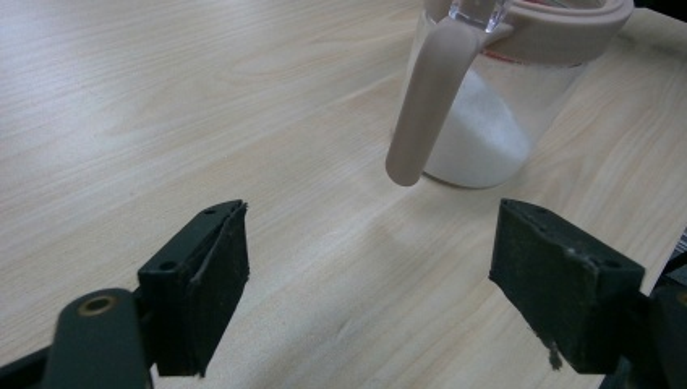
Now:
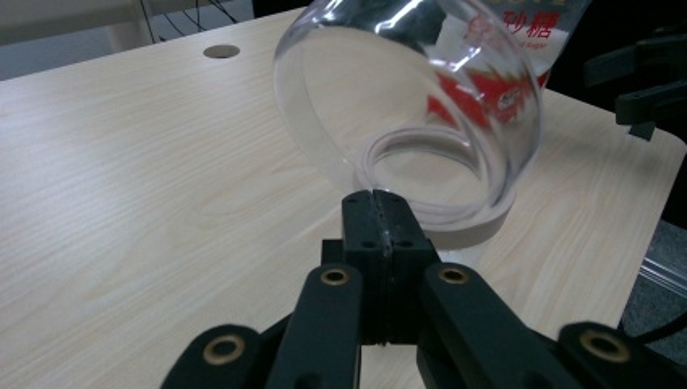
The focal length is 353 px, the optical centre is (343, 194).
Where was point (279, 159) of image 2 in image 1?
[317, 31]
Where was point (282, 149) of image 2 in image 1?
[321, 23]
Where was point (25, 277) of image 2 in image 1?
[43, 109]
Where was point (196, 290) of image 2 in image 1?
[228, 138]
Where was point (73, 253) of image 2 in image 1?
[94, 93]
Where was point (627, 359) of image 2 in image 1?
on the gripper
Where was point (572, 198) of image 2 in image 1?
[644, 97]
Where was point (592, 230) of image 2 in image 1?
[666, 128]
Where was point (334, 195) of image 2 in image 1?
[379, 68]
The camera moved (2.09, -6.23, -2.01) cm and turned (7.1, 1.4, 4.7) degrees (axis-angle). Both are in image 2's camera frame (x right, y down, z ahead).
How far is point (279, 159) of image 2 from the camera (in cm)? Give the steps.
Same point in image 1: (317, 31)
Lens distortion: small
With the camera's turn undone = (317, 31) rotated by (-7.1, -1.4, -4.7) degrees = (299, 84)
Disparity in y = 84 - 159 = -75 px
Pixels from centre = 84 - 194 = -110 px
Depth = (focal length * move down - pixels from centre * move ahead) / disparity = (353 * (-6.23) - (-110) * (-2.01)) / (-75) = (-2199.19 - 221.1) / (-75) = -2420.29 / (-75) = 32.3 cm
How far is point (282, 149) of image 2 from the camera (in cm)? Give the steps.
Same point in image 1: (321, 23)
Lens distortion: small
With the camera's turn undone = (321, 23) rotated by (-7.1, -1.4, -4.7) degrees = (302, 76)
Disparity in y = 76 - 149 = -73 px
Pixels from centre = 76 - 194 = -118 px
Depth = (focal length * move down - pixels from centre * move ahead) / disparity = (353 * (-6.23) - (-118) * (-2.01)) / (-73) = (-2199.19 - 237.18) / (-73) = -2436.37 / (-73) = 33.4 cm
